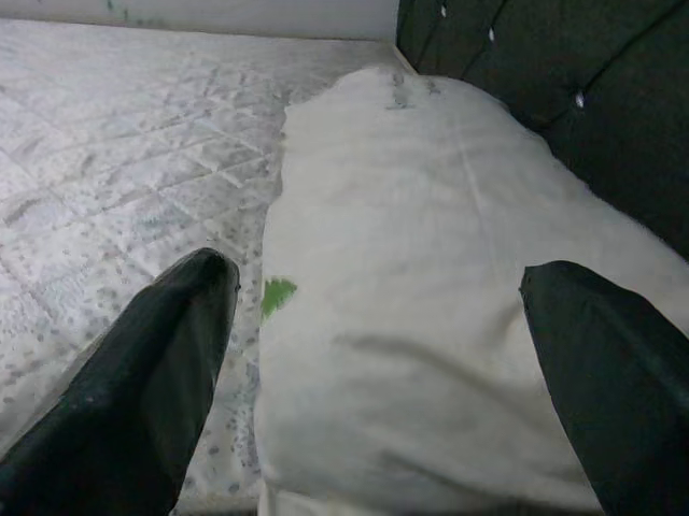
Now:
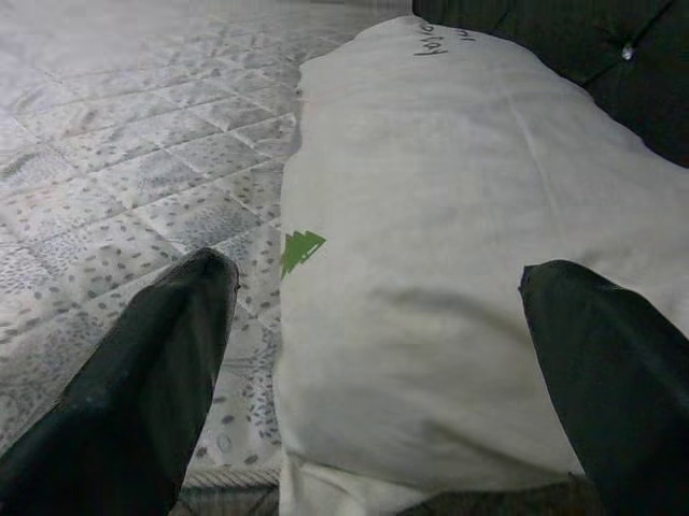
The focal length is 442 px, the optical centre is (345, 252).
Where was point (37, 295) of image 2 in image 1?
[39, 337]
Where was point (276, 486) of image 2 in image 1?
[255, 512]
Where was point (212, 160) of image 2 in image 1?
[202, 202]
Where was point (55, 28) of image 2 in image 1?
[55, 72]
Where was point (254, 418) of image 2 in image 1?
[237, 449]
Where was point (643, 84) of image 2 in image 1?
[591, 131]
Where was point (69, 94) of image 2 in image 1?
[69, 139]
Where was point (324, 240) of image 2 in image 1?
[297, 287]
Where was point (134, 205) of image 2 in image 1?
[128, 249]
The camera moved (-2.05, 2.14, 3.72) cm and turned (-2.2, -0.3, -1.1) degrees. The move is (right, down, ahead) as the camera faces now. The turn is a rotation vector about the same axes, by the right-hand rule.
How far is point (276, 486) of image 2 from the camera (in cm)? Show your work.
Same point in image 1: (255, 512)
Lens distortion: small
With the camera's turn undone = (255, 512) rotated by (2.2, 0.3, 1.1) degrees = (255, 488)
Shift in x = 255 − 276 = -21 px
Pixels from centre = 255 − 345 = -90 px
Depth = (focal length × move right − pixels from centre × move ahead) / shift = (442 × (-2.05) − (-90) × 3.72) / (-21) = (-906.1 − (-334.8)) / (-21) = -571.3 / (-21) = 27.2 cm
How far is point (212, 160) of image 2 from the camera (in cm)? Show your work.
Same point in image 1: (202, 202)
Lens distortion: small
With the camera's turn undone = (202, 202) rotated by (2.2, 0.3, 1.1) degrees = (205, 182)
Shift in y = 182 − 160 = 22 px
Pixels from centre = 182 − 252 = -70 px
Depth = (focal length × move down − pixels from centre × move ahead) / shift = (442 × 2.14 − (-70) × 3.72) / 22 = (945.88 − (-260.4)) / 22 = 1206.28 / 22 = 54.8 cm
